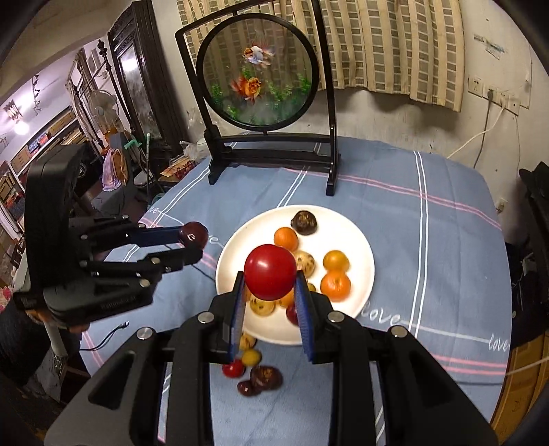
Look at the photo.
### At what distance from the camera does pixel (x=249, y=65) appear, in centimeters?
Somewhere near 36.2 cm.

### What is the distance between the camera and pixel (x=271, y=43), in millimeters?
It's 308 mm away.

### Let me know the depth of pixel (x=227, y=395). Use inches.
Around 8.8 in.

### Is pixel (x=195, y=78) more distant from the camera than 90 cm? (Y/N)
N

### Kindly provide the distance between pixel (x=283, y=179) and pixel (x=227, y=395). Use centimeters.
It's about 48.2 cm.

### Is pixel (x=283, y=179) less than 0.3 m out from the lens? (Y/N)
N

